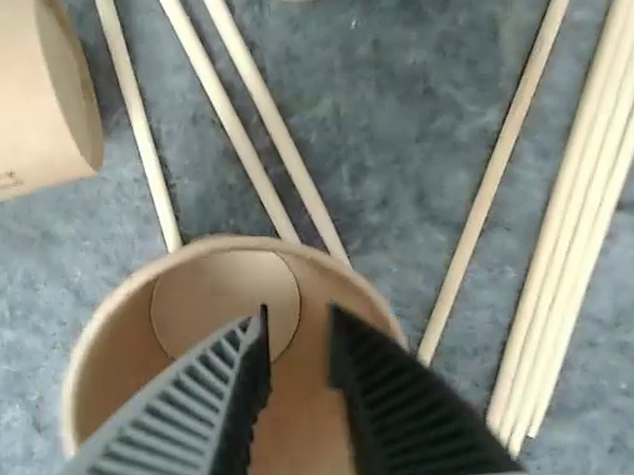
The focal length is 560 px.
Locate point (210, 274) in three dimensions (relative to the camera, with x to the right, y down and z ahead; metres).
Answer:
(-0.038, 0.013, 0.202)

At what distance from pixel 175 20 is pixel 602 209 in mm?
165

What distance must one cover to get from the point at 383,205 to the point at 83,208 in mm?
107

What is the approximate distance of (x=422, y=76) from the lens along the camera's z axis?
0.662ft

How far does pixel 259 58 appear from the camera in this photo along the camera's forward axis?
200 millimetres

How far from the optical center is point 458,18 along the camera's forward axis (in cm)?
20.0

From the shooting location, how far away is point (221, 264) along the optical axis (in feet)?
0.67

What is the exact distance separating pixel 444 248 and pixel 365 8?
89 millimetres

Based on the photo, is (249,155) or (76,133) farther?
(249,155)

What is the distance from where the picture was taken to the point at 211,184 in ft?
0.67

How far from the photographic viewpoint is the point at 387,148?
204 mm

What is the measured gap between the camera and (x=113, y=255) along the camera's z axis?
20.6 cm

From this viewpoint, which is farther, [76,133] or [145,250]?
[145,250]

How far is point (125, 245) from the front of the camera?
8.10 inches

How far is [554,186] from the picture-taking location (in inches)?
8.16

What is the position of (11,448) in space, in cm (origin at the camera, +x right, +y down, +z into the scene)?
(-11.5, 8.0, 21.4)

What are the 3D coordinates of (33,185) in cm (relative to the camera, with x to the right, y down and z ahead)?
(-7.9, -1.4, 16.1)

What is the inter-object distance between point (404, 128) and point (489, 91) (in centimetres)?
3.3

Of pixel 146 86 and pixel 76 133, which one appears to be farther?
pixel 146 86

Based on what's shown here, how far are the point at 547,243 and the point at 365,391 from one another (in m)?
0.13

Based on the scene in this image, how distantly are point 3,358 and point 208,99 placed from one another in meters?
0.12
